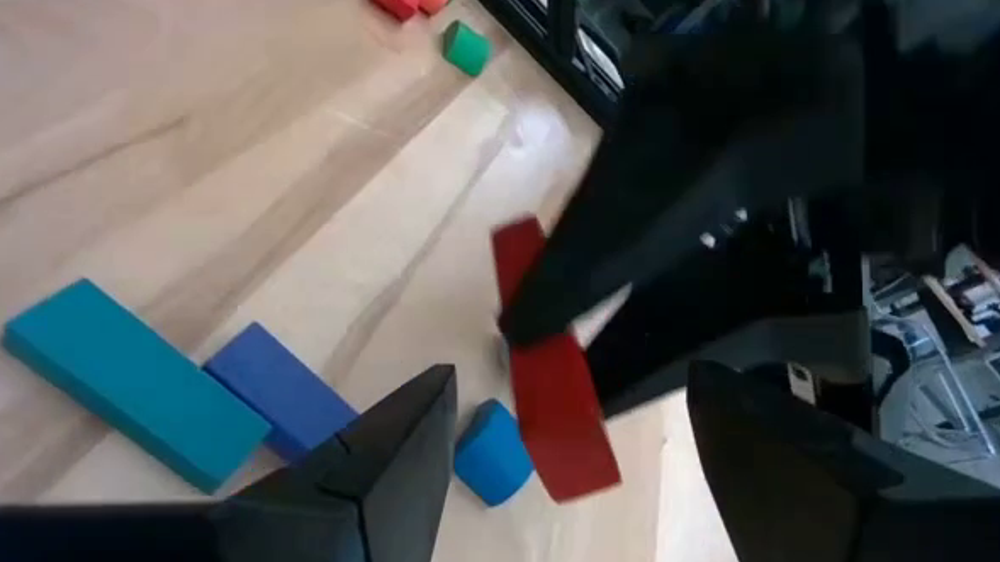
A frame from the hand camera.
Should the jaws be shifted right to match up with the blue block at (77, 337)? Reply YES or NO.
NO.
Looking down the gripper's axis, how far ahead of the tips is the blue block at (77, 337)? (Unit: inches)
1.8
